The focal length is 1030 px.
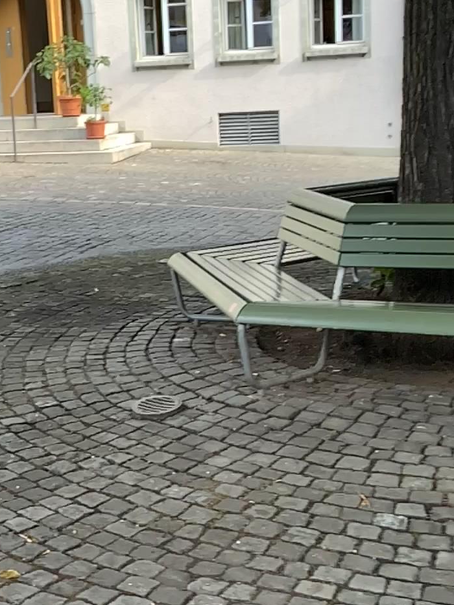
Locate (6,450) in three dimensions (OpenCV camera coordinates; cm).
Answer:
(-79, 53, 366)

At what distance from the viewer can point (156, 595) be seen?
2607 mm

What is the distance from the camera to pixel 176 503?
3.19 meters

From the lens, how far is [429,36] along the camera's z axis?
4518 millimetres

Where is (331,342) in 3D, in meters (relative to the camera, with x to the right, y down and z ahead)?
(0.48, 0.18, 4.78)

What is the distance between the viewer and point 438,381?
426 centimetres

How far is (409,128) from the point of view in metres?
4.70

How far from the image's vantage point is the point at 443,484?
3.27 meters

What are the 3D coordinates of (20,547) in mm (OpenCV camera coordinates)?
(-577, 683, 2879)

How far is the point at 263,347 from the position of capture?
4790 millimetres

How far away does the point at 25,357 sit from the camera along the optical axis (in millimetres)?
4819

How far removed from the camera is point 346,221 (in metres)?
4.48
